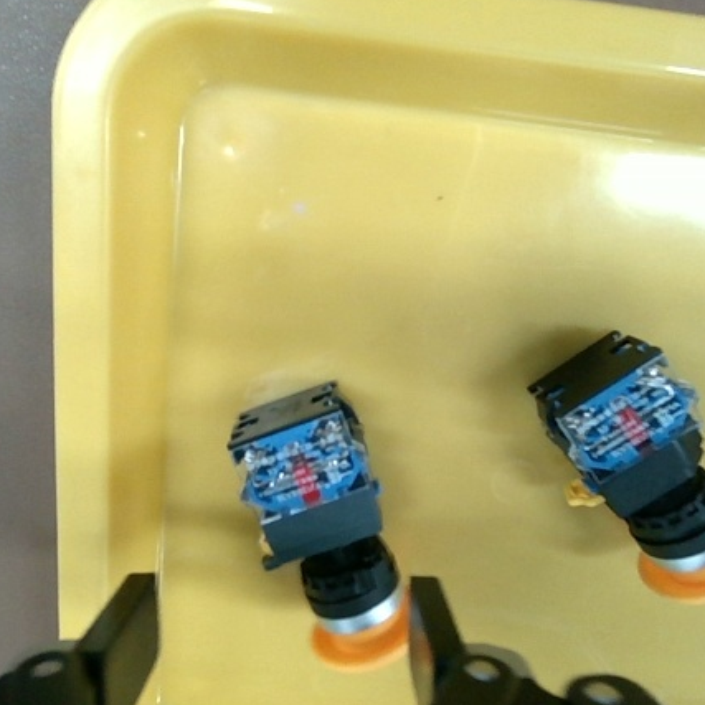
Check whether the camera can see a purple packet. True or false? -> False.
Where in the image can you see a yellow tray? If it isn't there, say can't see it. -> (458, 192)
